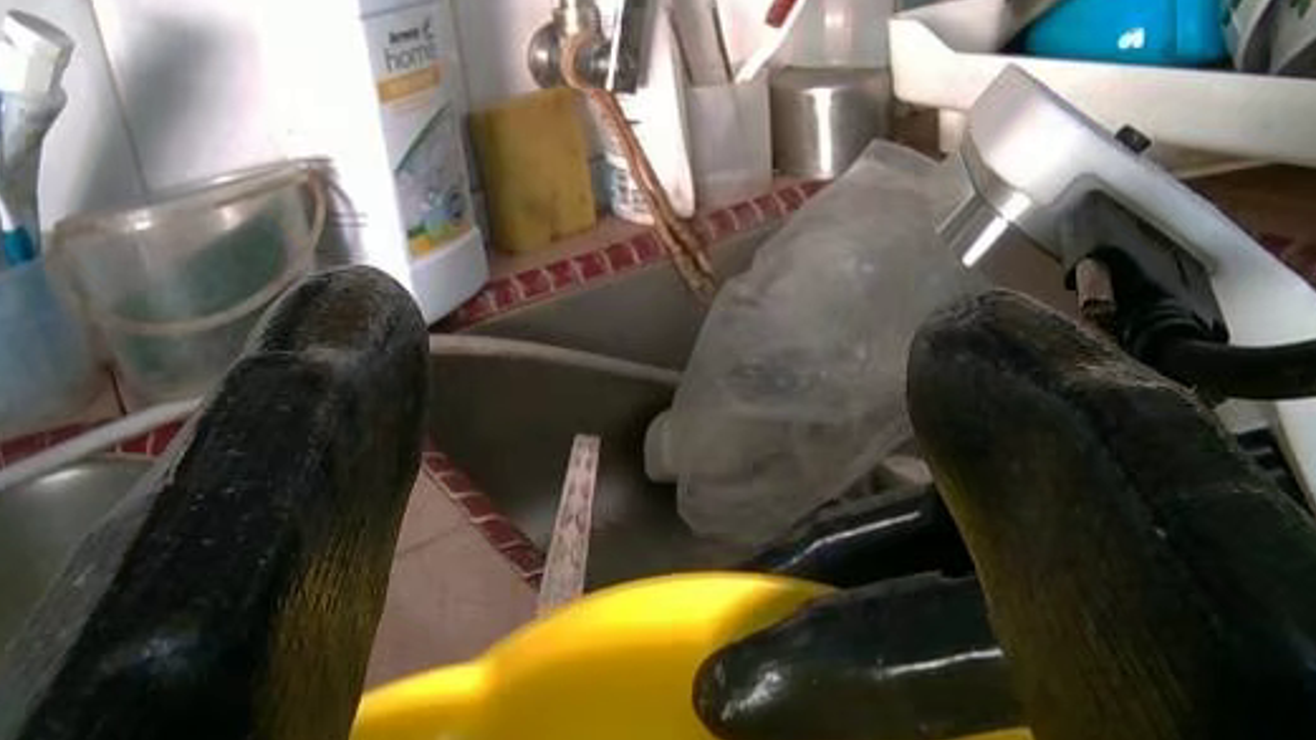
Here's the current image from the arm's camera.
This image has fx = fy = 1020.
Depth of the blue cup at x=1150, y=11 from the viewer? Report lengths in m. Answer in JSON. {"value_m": 0.627}
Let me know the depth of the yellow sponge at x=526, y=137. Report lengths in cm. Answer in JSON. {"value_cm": 60.7}
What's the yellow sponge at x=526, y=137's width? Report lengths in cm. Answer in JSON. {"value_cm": 6.6}
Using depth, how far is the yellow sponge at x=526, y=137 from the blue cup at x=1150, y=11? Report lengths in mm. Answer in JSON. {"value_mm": 393}
